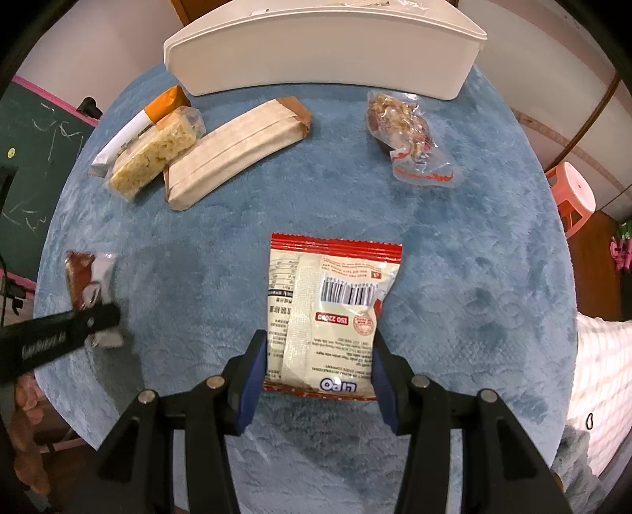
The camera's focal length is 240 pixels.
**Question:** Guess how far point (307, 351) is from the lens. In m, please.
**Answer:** 0.099 m

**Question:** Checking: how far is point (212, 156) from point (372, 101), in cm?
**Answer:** 11.9 cm

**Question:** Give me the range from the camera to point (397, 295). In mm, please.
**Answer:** 124 mm

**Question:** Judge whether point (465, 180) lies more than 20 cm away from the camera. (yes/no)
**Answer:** no

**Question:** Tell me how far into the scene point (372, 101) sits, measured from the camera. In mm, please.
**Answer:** 134 mm

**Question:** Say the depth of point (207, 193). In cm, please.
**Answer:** 15.2 cm

